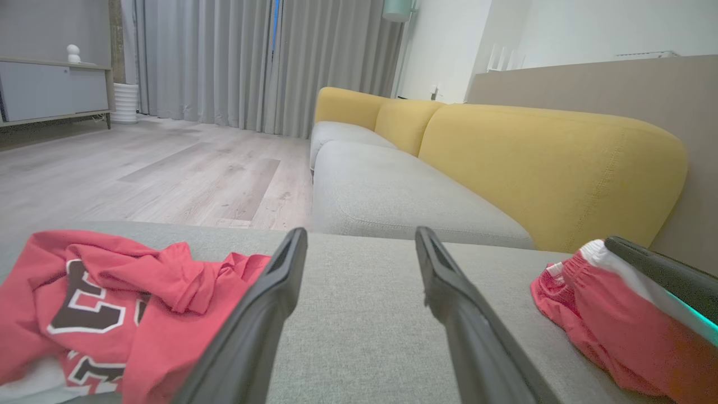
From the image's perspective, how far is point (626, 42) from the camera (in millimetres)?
1093

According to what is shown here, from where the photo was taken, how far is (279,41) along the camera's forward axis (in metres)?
3.086

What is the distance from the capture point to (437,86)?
7.278 feet

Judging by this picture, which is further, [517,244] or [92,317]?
[517,244]

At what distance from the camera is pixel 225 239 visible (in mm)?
366

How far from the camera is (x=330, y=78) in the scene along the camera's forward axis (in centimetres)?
331.5

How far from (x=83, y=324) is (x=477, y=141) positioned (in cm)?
122.5

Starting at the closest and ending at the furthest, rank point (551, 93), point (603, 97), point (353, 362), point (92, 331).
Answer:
1. point (92, 331)
2. point (353, 362)
3. point (603, 97)
4. point (551, 93)

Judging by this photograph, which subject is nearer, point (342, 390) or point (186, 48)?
point (342, 390)

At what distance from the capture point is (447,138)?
137.4 cm

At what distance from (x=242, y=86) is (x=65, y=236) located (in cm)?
354.1

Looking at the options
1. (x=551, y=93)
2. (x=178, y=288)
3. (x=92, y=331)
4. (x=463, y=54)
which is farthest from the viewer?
(x=463, y=54)

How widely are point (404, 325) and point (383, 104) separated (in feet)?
8.775

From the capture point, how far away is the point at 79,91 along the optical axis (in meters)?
1.846

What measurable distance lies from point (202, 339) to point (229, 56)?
368.7cm

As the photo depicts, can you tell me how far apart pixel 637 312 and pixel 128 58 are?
4.167 m

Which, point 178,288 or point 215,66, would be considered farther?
point 215,66

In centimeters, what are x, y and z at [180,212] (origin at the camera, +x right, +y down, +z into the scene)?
(-77.0, -1.0, 117.2)

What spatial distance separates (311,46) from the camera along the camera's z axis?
315.3cm

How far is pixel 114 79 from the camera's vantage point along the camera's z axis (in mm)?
2375

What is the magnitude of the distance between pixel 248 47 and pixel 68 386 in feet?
12.128

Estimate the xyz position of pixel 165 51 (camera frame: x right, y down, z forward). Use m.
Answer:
(-2.145, -1.805, 2.931)

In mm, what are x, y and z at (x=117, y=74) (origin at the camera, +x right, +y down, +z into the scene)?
(-2198, -1275, 2384)
